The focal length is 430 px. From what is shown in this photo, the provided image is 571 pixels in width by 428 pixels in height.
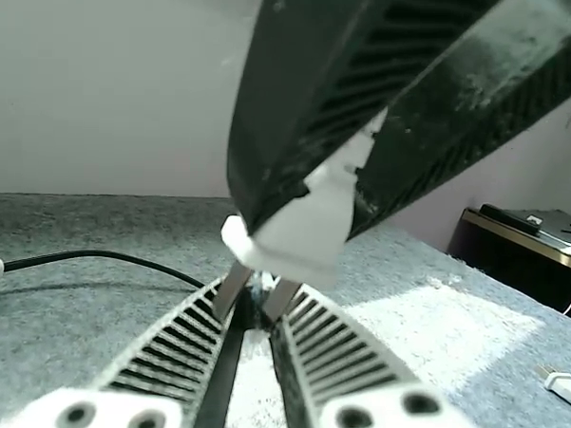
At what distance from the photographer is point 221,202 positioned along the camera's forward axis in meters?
0.479

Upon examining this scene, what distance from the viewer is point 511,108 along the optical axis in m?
0.086

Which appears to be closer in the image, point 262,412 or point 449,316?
point 262,412

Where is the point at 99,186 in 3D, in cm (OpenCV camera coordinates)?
(-17.0, -2.5, 39.0)

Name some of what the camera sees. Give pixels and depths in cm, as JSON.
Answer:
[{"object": "held plug", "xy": [305, 223], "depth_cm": 8.4}]

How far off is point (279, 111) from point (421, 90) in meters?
0.044

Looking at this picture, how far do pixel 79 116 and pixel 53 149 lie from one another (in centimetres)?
3.4

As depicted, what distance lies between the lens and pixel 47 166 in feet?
1.162

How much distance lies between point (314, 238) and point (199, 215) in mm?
348

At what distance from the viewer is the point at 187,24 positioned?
1.257 ft

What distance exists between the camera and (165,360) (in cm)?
8.7

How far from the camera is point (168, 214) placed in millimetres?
403

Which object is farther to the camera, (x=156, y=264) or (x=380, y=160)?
(x=156, y=264)

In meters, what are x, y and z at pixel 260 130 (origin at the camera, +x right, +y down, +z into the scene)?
(-0.004, -0.013, 0.065)

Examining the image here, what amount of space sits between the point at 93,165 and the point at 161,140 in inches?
2.64

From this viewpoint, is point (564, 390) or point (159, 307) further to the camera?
point (564, 390)

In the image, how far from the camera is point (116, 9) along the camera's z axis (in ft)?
1.115

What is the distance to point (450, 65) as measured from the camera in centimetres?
8.7
